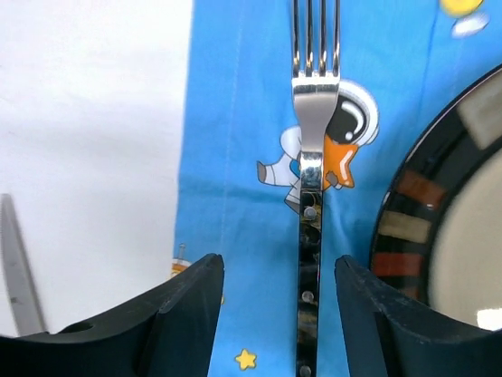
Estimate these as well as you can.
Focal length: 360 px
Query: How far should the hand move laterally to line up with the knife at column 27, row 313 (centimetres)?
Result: left: 16.6 cm
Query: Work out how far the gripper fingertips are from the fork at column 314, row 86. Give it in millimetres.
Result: 93 mm
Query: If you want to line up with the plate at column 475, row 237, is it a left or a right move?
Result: right
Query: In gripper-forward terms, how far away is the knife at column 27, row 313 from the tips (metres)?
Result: 0.017 m
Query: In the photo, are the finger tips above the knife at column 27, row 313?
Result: yes
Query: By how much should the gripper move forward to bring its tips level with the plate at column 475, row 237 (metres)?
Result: 0.022 m
